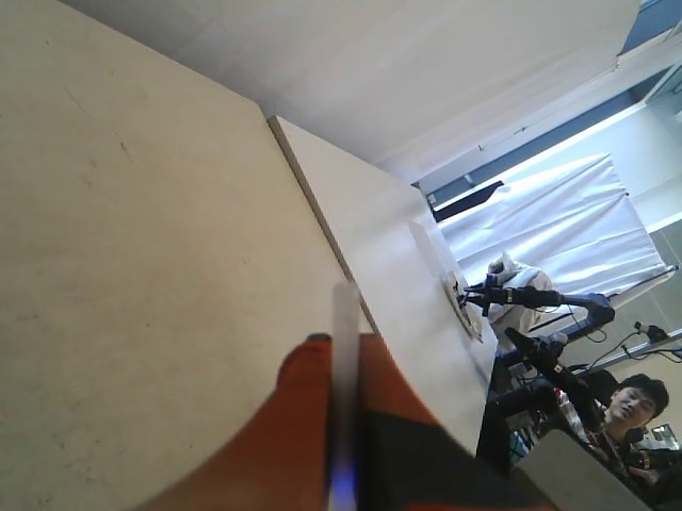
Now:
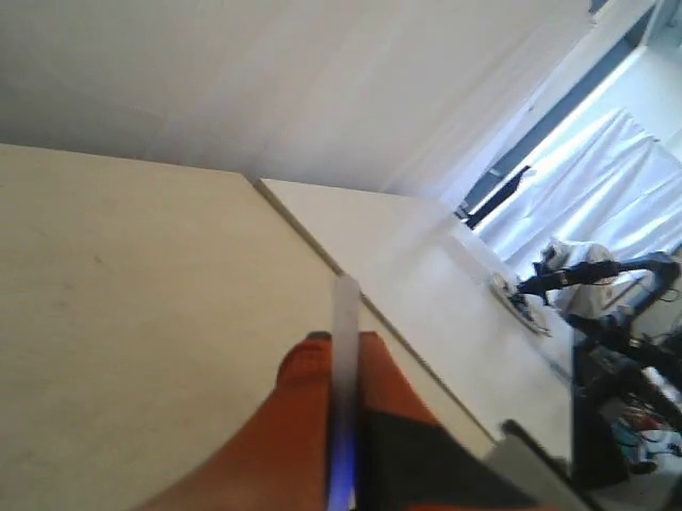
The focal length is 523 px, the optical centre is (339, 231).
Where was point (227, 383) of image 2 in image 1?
[216, 300]
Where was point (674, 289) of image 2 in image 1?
[602, 330]
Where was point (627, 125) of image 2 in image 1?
[606, 171]
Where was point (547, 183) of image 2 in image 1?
[515, 203]
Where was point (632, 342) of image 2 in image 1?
[557, 367]
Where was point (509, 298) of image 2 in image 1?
[456, 298]
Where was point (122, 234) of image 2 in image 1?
[147, 129]
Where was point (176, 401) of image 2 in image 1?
[172, 303]
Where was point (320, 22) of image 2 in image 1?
out of view
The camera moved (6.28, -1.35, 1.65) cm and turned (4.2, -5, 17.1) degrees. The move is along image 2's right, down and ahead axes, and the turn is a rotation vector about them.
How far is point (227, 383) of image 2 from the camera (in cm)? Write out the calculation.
Same point in image 1: (216, 300)
Lens distortion: small
Corrected for the turn = (216, 300) rotated by (-4.2, 5, -17.1) degrees = (292, 364)
Disparity in x = 292 - 227 = 65 px
Pixels from centre = 292 - 339 = -47 px
Depth = (focal length × move right - pixels from centre × move ahead) / disparity = (523 × 6.28 - (-47) × 1.65) / 65 = (3284.44 - (-77.55)) / 65 = 3361.99 / 65 = 51.7 cm
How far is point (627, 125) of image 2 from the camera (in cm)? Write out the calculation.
Same point in image 1: (606, 171)
Lens distortion: small
Corrected for the turn = (606, 171) rotated by (-4.2, 5, -17.1) degrees = (637, 122)
Disparity in x = 637 - 627 = 10 px
Pixels from centre = 637 - 339 = 298 px
Depth = (focal length × move right - pixels from centre × move ahead) / disparity = (523 × 6.28 - 298 × 1.65) / 10 = (3284.44 - 491.7) / 10 = 2792.74 / 10 = 279.3 cm
